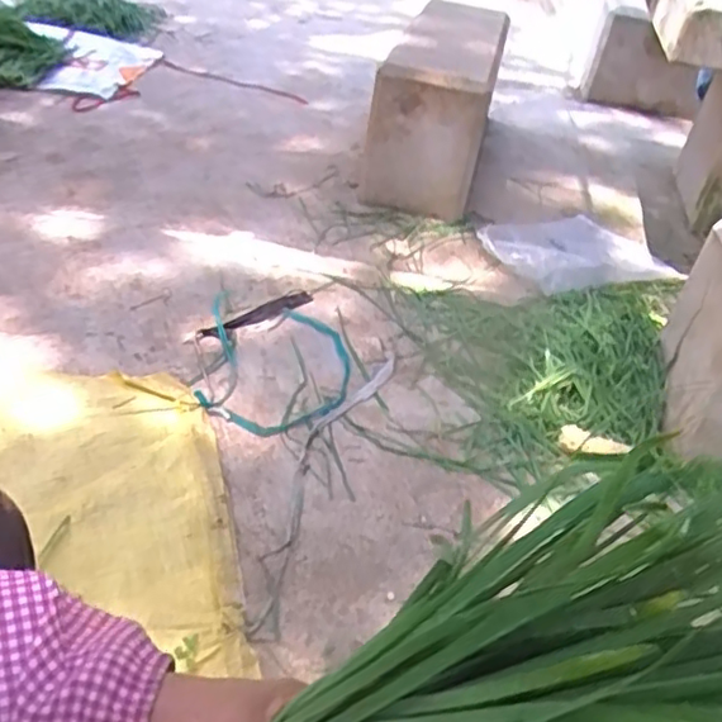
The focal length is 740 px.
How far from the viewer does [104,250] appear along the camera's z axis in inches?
58.62

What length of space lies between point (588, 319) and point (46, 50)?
2.08m

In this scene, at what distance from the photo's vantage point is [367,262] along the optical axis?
165.1 cm

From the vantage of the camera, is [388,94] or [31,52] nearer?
[388,94]

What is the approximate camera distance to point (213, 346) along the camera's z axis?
1268mm

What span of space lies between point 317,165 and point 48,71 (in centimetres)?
110.1

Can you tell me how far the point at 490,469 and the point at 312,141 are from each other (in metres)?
1.49

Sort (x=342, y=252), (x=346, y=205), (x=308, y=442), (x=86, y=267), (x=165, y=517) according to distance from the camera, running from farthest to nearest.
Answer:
(x=346, y=205)
(x=342, y=252)
(x=86, y=267)
(x=308, y=442)
(x=165, y=517)

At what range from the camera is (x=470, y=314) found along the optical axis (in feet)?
4.78

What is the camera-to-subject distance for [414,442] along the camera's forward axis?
112.9 centimetres

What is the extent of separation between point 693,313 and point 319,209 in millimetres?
972

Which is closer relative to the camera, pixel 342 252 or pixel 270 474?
pixel 270 474

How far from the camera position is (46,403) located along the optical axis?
106.3 centimetres

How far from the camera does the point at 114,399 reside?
1.11 metres

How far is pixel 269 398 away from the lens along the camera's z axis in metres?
1.18

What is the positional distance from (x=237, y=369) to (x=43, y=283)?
1.372 feet

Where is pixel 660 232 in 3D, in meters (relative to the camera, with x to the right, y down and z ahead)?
(0.735, -0.316, 1.815)

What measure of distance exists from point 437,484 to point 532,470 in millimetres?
171

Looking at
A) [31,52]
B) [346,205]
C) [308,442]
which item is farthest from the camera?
[31,52]

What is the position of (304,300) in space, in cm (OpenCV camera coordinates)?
(-11.0, -11.8, 145.0)

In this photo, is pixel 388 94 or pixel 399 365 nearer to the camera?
pixel 399 365

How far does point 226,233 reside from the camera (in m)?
1.65

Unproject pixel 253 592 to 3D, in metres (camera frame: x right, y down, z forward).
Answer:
(-0.127, 0.275, 0.881)
